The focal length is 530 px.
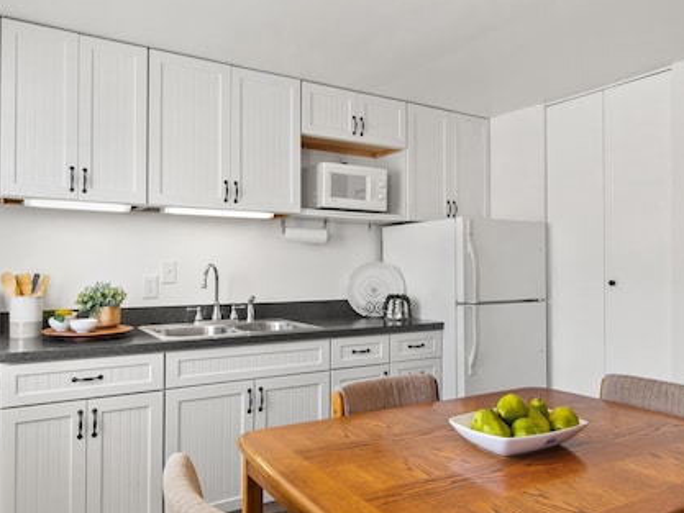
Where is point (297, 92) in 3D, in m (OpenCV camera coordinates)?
(-0.26, -0.94, 3.06)

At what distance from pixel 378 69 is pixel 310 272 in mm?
1315

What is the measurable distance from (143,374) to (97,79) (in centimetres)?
139

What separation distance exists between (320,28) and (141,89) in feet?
3.01

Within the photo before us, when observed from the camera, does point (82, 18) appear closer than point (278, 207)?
Yes

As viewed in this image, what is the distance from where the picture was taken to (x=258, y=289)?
3271 mm

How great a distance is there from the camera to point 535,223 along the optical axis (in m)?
3.50

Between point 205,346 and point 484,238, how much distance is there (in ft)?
5.82

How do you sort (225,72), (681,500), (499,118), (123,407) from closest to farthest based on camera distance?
(681,500), (123,407), (225,72), (499,118)

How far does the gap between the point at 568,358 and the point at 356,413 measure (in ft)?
7.34

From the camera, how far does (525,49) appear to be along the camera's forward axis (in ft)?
8.99

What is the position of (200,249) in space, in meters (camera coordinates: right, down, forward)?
(-0.83, -0.04, 3.07)

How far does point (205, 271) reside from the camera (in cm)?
307

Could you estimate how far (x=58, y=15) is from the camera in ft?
7.43

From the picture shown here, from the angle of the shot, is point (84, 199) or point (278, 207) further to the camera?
point (278, 207)

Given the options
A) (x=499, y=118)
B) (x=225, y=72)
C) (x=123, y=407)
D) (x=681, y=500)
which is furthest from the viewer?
(x=499, y=118)

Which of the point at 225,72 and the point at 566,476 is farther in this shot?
the point at 225,72

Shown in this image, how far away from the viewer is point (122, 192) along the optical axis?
2.51 metres

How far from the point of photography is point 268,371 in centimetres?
260

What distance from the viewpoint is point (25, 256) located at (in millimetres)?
2569

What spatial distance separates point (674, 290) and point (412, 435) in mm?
2182

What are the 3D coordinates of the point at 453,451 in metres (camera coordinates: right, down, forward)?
(0.27, 0.48, 1.32)

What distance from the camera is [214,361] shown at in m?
2.45
